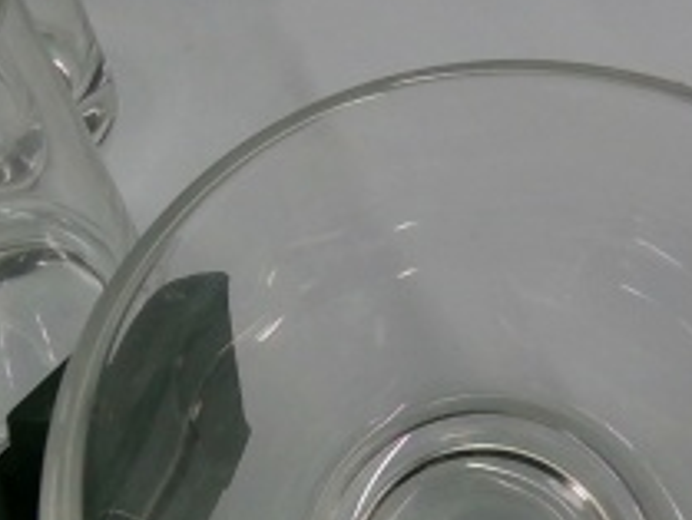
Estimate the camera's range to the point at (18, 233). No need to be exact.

About 18 centimeters.

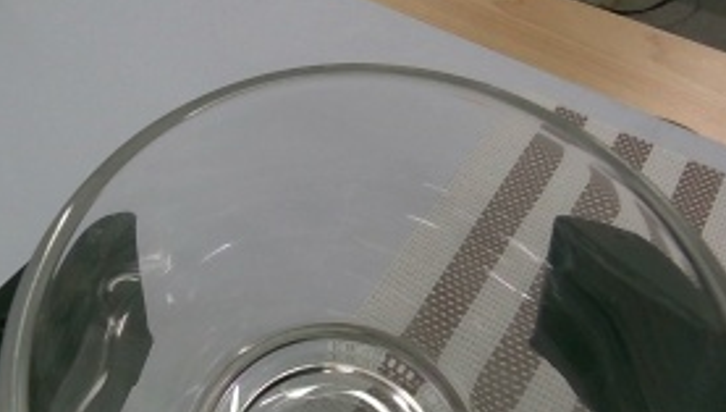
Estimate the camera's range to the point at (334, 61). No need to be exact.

About 22 centimeters.

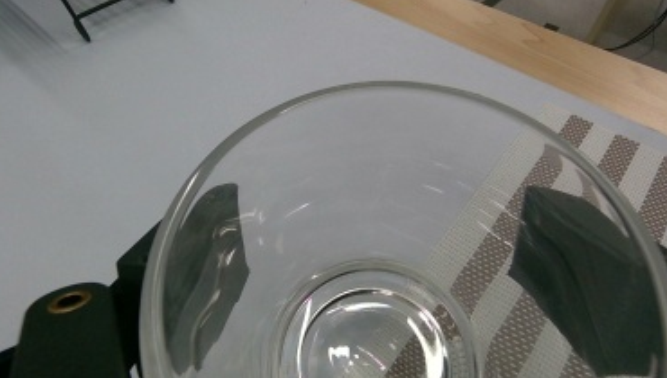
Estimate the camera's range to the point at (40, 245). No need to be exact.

About 17 centimeters.

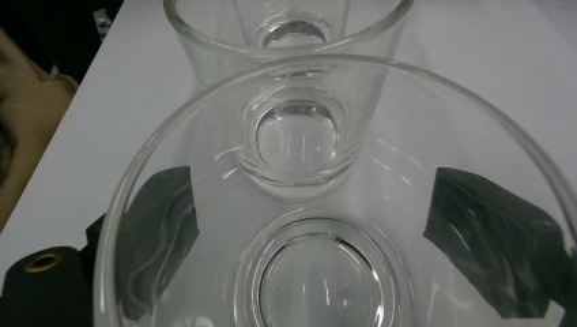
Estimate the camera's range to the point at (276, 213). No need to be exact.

About 13 centimeters.

